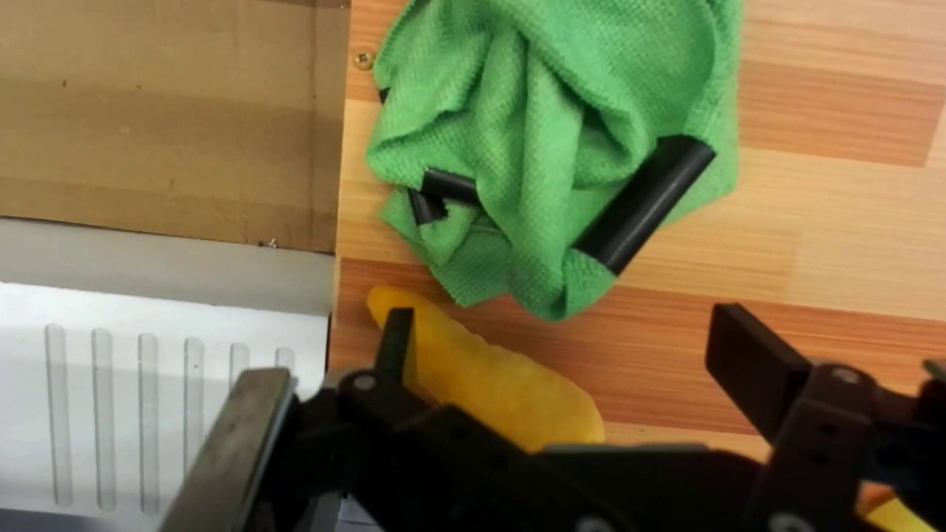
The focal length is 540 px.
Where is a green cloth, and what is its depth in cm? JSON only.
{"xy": [543, 86], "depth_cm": 15.6}
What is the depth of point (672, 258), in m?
0.21
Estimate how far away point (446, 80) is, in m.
0.17
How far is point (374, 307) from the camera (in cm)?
21.0
